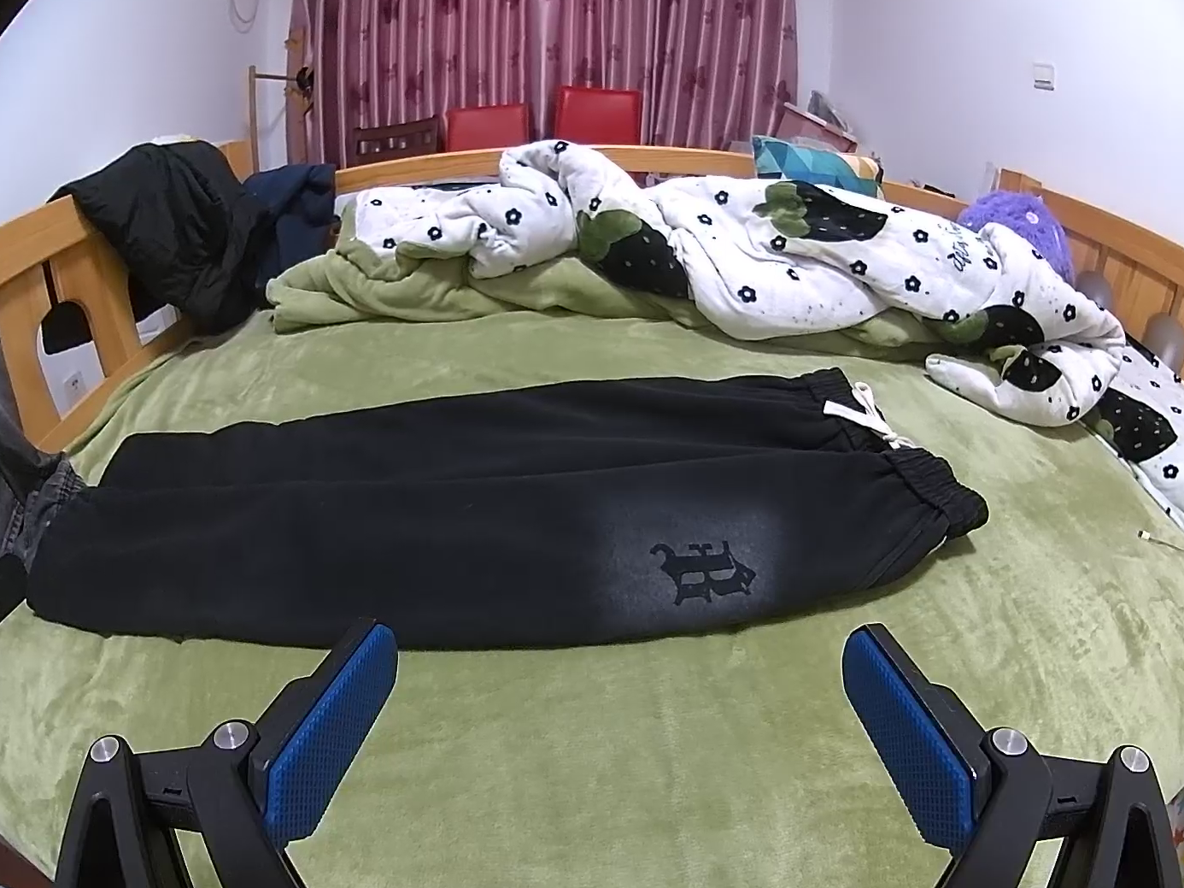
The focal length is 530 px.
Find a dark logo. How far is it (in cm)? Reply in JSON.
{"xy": [701, 572], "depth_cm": 36.7}
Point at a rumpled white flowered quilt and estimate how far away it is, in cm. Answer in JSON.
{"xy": [782, 269], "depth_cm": 70.8}
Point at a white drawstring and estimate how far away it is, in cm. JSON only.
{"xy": [860, 417], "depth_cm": 49.4}
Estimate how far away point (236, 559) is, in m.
0.345
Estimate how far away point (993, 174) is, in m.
1.082
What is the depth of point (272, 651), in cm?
30.0
